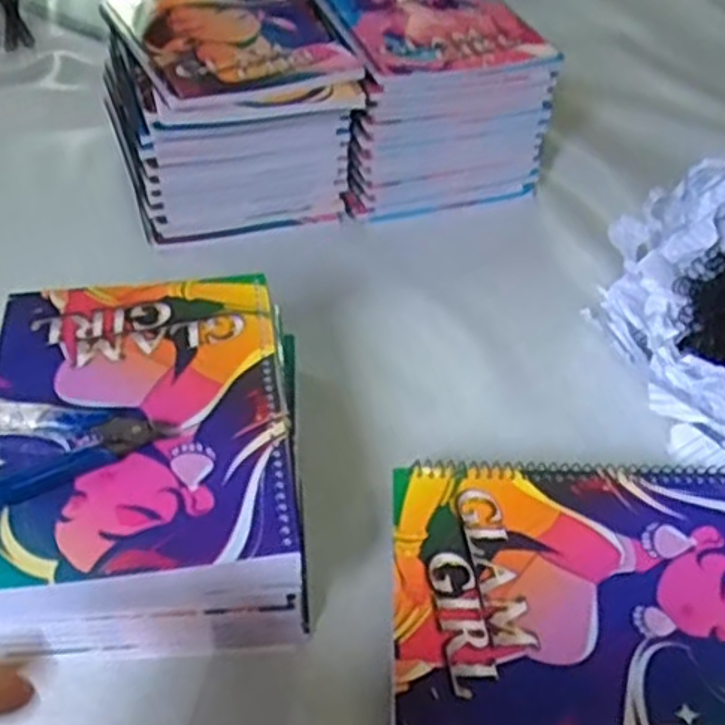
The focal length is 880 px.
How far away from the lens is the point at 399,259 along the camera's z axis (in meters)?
0.682

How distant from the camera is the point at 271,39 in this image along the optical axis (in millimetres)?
687

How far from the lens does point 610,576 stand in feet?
1.433

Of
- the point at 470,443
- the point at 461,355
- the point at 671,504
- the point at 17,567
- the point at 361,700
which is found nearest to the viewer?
the point at 17,567

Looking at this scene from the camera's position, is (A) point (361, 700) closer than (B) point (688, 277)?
Yes

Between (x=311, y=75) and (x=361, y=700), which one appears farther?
(x=311, y=75)

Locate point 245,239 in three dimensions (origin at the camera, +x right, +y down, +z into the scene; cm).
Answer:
(-9.1, -9.5, 68.5)

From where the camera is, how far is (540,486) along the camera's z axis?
477 millimetres

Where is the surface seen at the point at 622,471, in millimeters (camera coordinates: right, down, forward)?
(143, 60, 482)

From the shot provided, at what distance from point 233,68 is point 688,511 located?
0.436m

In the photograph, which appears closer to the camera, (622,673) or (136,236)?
(622,673)

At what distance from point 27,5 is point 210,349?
2.398 feet

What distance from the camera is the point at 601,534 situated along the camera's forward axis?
0.453 meters

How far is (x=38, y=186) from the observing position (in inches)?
28.66

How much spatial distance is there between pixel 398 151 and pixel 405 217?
0.057 meters

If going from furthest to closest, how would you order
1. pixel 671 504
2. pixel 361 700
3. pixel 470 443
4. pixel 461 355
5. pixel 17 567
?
pixel 461 355 > pixel 470 443 > pixel 671 504 > pixel 361 700 > pixel 17 567

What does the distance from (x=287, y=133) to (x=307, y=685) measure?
39.3 centimetres

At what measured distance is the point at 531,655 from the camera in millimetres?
407

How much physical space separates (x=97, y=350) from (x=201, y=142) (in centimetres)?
22.1

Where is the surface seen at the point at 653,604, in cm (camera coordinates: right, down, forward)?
(14.0, 11.6, 42.4)

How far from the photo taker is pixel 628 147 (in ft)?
2.822

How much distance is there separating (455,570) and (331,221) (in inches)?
13.84

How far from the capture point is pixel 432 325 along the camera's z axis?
0.629 meters
